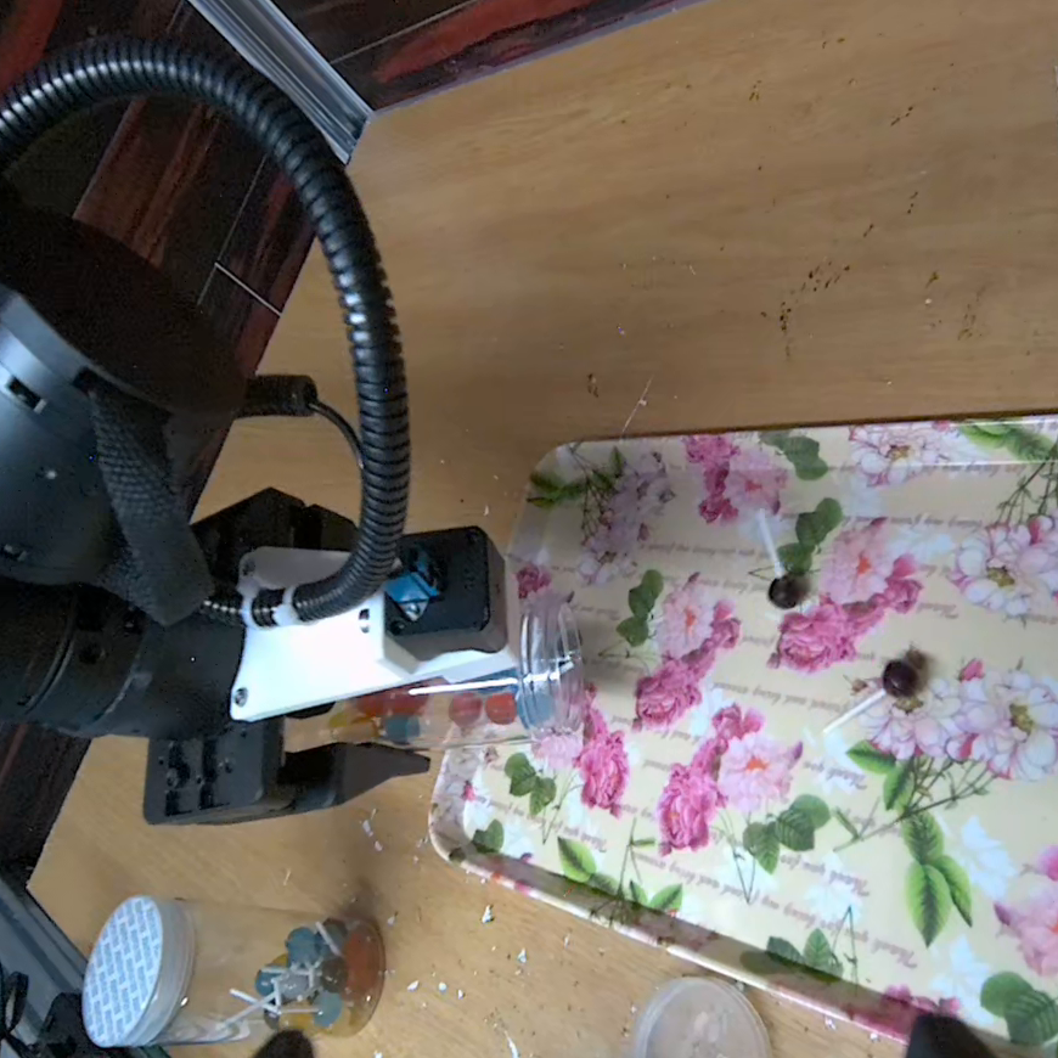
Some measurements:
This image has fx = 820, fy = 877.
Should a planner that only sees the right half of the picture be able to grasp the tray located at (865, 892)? yes
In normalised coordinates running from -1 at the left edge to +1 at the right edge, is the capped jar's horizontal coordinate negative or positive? negative
